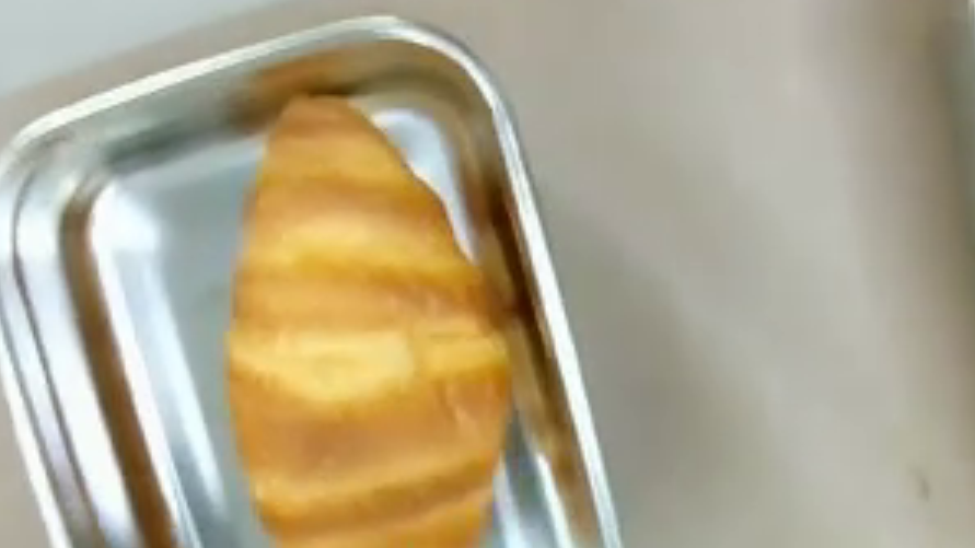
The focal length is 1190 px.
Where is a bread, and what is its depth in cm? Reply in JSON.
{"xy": [366, 379], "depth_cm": 26.9}
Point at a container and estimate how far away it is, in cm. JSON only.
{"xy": [47, 398], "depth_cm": 27.6}
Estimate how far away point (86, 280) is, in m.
0.296
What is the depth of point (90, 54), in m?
1.174
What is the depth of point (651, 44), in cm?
29.4
